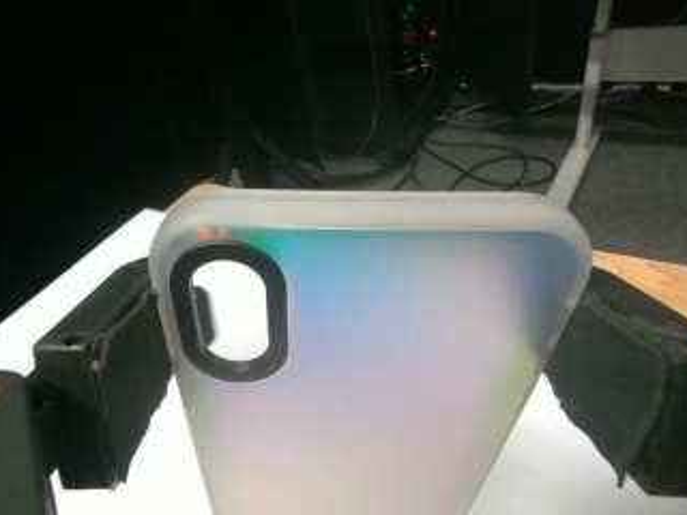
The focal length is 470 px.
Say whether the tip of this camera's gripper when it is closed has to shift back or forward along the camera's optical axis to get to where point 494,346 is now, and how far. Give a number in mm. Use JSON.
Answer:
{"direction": "back", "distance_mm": 29}

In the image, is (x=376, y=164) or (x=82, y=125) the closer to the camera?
(x=82, y=125)

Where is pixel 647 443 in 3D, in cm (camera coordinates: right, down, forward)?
(4.5, 2.7, 7.2)

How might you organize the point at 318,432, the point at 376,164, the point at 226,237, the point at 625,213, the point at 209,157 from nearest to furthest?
the point at 226,237 < the point at 318,432 < the point at 625,213 < the point at 209,157 < the point at 376,164

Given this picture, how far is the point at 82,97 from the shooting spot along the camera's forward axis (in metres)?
1.089

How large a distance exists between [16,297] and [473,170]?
1422 millimetres

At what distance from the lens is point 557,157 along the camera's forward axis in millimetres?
1633

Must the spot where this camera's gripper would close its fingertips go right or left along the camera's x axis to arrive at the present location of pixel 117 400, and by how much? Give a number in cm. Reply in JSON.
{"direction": "left", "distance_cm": 3.4}

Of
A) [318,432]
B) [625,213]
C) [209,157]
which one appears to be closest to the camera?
[318,432]

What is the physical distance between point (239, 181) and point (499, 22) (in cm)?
102.7

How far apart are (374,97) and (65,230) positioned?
997mm

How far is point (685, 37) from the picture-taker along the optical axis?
1285 millimetres

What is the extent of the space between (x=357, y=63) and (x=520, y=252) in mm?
1498

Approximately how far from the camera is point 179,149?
1.423 metres

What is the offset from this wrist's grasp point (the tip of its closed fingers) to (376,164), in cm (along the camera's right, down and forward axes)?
(12.3, -36.3, 168.5)

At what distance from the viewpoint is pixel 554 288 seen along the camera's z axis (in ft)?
0.252

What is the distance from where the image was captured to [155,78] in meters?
1.296

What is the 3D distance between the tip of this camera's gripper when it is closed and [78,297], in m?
0.465

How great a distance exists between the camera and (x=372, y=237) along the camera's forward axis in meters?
0.070

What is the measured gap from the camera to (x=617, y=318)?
0.248ft

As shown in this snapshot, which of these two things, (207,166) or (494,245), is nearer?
(494,245)

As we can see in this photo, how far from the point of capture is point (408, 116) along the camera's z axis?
5.755 ft

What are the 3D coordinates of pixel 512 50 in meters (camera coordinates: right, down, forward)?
(0.545, -0.675, 1.554)

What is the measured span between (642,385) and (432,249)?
36mm

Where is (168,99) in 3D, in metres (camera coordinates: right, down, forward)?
(-0.522, -0.471, 1.351)

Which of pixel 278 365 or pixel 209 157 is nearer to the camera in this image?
pixel 278 365

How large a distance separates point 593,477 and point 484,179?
4.724 ft
